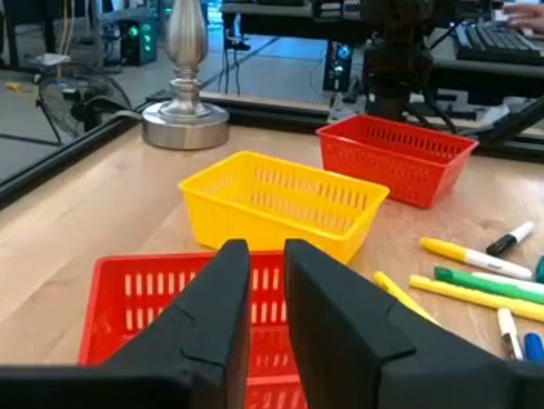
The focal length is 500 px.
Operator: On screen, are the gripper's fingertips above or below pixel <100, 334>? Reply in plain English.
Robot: The gripper's fingertips appear above pixel <100, 334> in the picture.
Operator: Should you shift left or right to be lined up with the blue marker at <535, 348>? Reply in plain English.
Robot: The answer is right.
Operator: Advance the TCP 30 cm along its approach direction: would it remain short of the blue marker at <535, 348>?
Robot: no
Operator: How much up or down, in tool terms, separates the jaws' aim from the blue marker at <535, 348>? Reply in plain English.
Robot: Moving 17.0 cm down aligns it.
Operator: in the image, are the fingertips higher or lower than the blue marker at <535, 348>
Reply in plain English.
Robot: In the image, the fingertips appear higher than the blue marker at <535, 348>.
